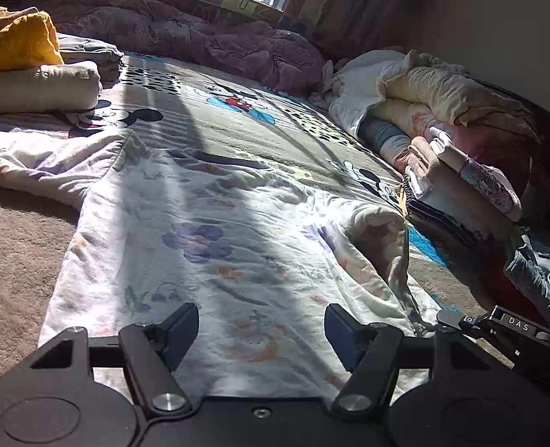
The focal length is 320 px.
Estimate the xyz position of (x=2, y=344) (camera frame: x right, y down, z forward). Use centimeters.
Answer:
(-16.0, 7.0, 12.1)

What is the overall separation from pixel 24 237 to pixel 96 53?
0.565m

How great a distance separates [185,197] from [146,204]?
43 millimetres

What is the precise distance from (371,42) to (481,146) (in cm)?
137.2

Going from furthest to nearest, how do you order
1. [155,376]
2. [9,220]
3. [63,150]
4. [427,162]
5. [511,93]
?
1. [511,93]
2. [427,162]
3. [63,150]
4. [9,220]
5. [155,376]

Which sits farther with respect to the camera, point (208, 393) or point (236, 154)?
point (236, 154)

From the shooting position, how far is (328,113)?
4.373ft

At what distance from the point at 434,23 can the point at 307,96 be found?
1.049m

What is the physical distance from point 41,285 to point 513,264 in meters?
0.620

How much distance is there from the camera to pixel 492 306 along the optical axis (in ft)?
1.392

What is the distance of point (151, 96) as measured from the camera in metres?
0.591

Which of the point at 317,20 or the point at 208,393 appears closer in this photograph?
the point at 208,393

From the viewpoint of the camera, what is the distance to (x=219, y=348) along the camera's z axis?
18.5 cm

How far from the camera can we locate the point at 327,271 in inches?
11.93

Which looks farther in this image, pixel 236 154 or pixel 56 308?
pixel 236 154

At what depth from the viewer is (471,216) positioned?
0.538 metres

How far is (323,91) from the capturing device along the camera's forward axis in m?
1.431

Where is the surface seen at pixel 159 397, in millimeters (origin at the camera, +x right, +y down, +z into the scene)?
(-25, 38, 58)

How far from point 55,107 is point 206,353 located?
0.442 meters

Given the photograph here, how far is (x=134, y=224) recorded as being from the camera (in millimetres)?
238

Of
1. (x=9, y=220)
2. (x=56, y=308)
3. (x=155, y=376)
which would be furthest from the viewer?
(x=9, y=220)

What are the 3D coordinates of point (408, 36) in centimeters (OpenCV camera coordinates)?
(88.7, -123.2, 167.1)

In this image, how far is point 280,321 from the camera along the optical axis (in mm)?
221
